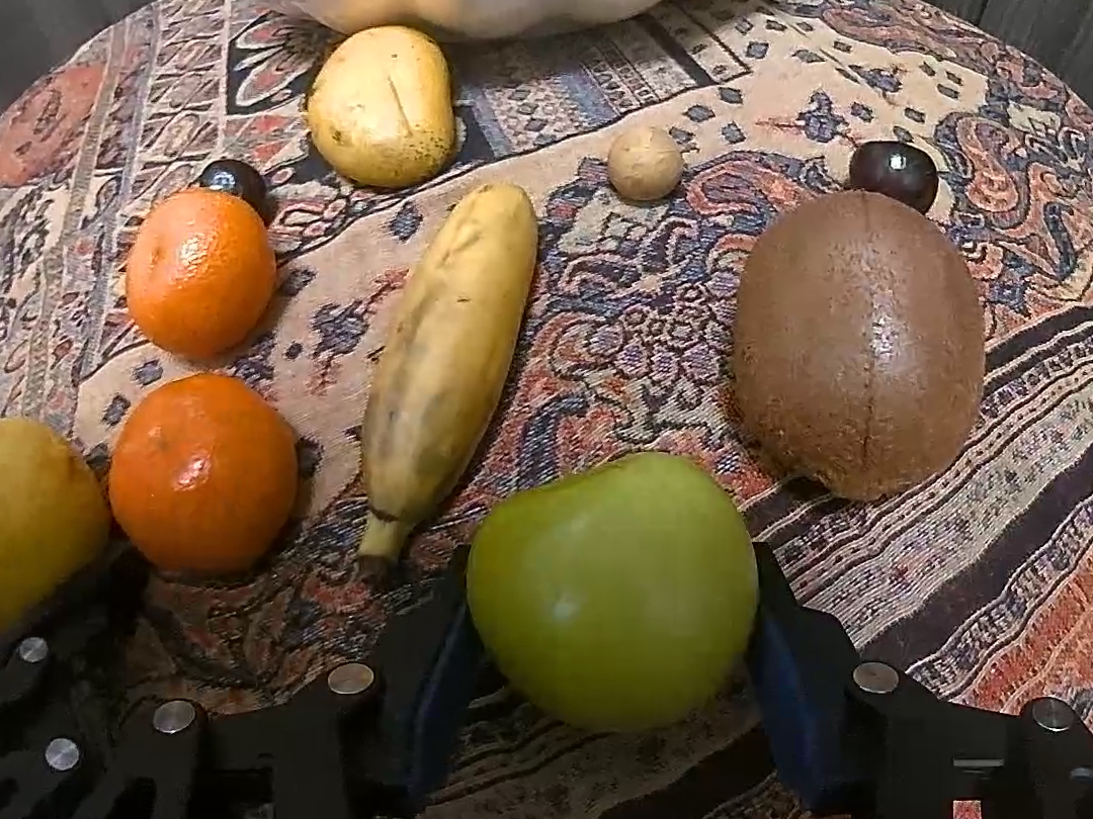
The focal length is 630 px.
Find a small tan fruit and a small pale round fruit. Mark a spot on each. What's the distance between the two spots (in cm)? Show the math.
Small tan fruit: pixel (379, 102), depth ≈ 16.6 cm
Small pale round fruit: pixel (643, 162), depth ≈ 16.5 cm
Gap across the image ≈ 8.3 cm
Depth gap = 16.6 − 16.5 = 0.1 cm
Straight-line distance = √(gap across the image² + depth gap²) = √(8.3² + 0.1²) = 8.3 cm
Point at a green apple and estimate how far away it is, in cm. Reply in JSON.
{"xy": [609, 581], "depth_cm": 8.1}
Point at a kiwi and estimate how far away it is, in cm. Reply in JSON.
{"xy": [856, 344], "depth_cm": 10.7}
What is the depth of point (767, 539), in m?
0.131
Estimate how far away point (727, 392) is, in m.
0.148
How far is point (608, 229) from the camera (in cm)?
17.4
